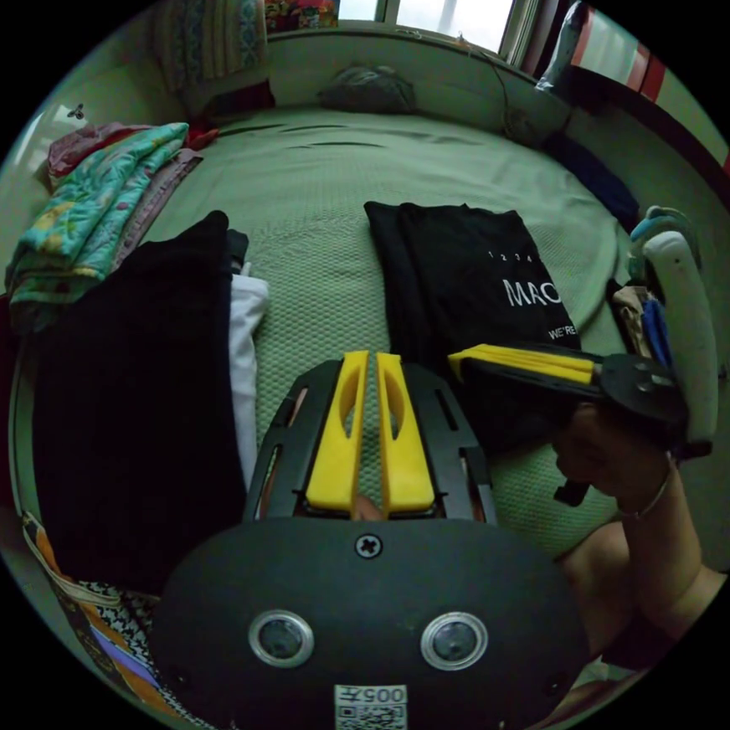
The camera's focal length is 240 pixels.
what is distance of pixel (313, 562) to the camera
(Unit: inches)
Roughly 1.7 in from the viewpoint.
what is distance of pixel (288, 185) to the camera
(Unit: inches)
Roughly 14.0 in from the viewpoint.
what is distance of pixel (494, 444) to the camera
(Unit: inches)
Roughly 8.3 in from the viewpoint.
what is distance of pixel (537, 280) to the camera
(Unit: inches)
Roughly 11.4 in from the viewpoint.
